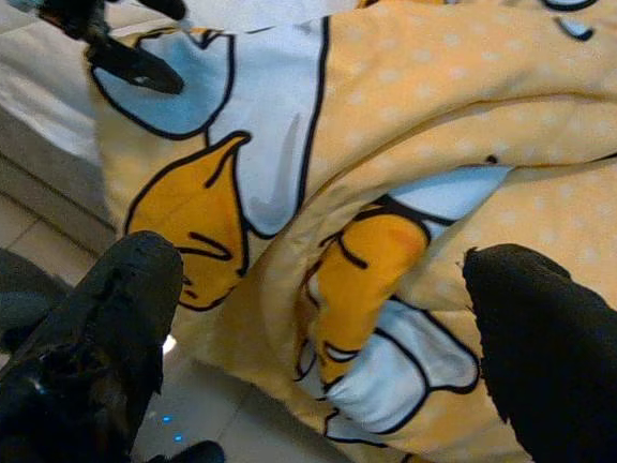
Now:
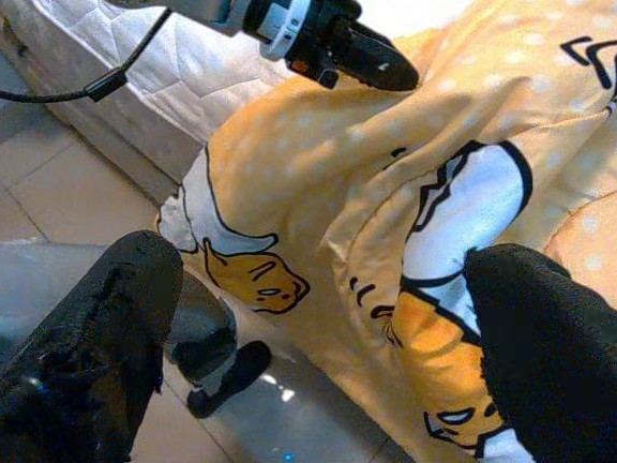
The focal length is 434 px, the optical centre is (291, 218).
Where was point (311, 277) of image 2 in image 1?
hidden
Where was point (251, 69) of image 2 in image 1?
hidden
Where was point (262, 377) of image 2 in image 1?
hidden
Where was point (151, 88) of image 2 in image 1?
out of view
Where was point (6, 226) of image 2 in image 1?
out of view
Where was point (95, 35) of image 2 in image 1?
out of view
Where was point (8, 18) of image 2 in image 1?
out of view
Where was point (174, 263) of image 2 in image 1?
on the gripper
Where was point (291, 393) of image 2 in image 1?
hidden
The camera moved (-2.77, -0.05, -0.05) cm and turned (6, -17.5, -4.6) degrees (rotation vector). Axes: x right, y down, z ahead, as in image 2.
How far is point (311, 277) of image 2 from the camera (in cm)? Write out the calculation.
In image 1: hidden, so can't triangulate
Depth ≈ 46.8 cm
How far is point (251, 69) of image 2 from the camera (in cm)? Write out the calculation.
In image 1: hidden, so can't triangulate
Depth ≈ 43.9 cm
